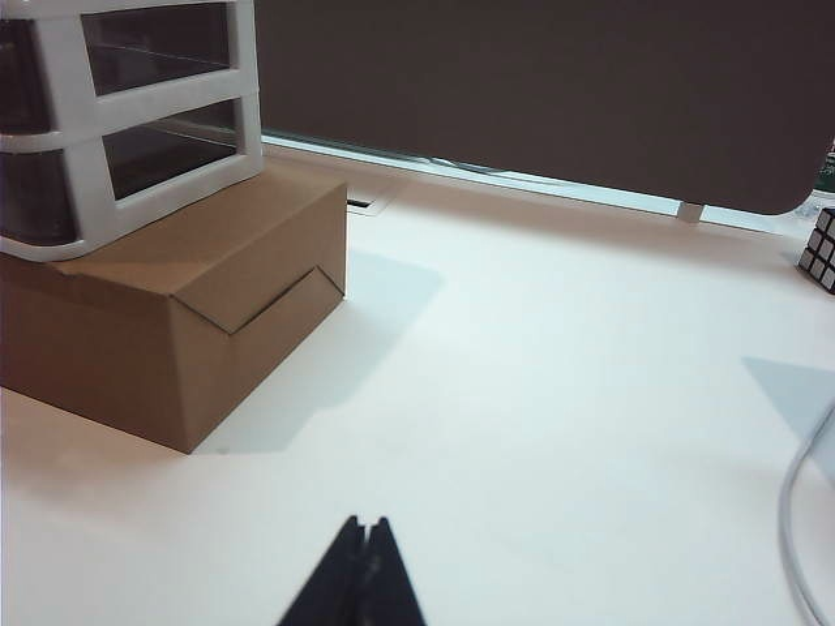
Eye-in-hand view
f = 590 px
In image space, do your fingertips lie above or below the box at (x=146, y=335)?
below
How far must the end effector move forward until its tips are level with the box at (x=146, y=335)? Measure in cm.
15.6
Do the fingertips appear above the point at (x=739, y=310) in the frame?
no
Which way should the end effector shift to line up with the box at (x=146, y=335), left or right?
left
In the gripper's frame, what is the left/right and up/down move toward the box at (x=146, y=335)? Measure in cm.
left 11.8, then down 6.7
